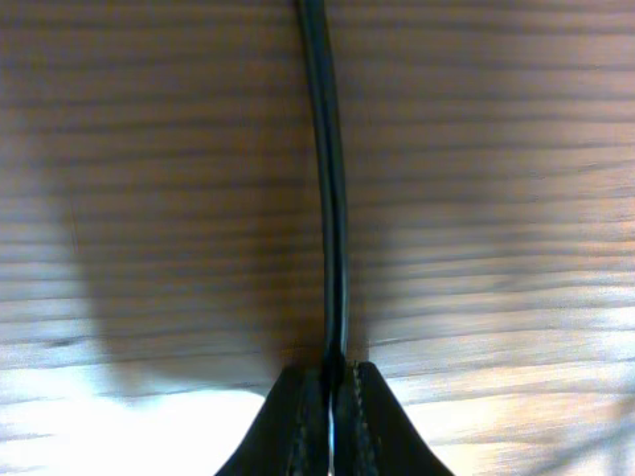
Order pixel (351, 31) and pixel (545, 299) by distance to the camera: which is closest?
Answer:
Pixel (351, 31).
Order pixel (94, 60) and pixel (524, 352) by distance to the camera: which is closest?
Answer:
Pixel (94, 60).
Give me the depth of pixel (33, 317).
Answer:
8.1 cm.
